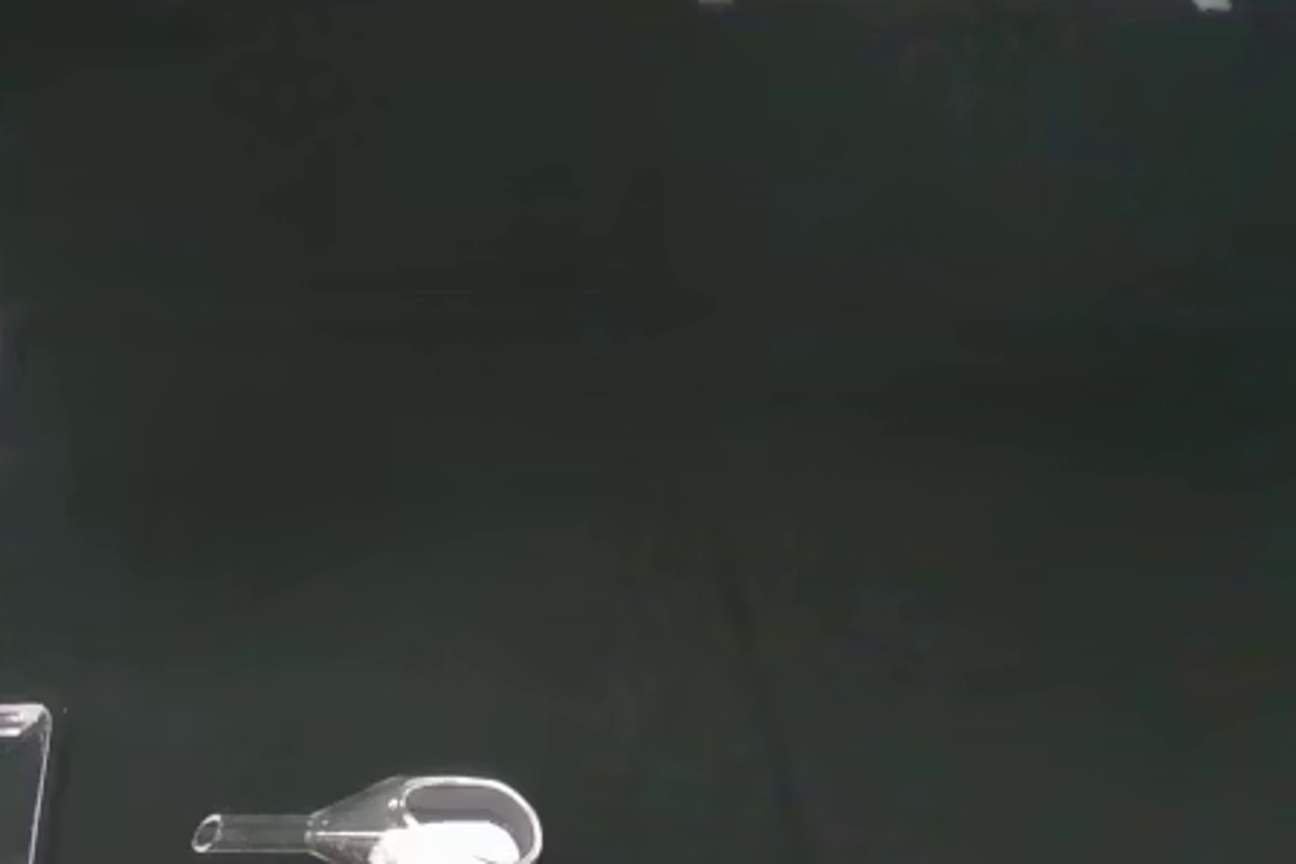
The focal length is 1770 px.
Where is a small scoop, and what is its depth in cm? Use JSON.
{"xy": [401, 833], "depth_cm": 54.6}
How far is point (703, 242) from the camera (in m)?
0.81
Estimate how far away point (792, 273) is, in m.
0.79
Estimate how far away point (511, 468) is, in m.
0.69
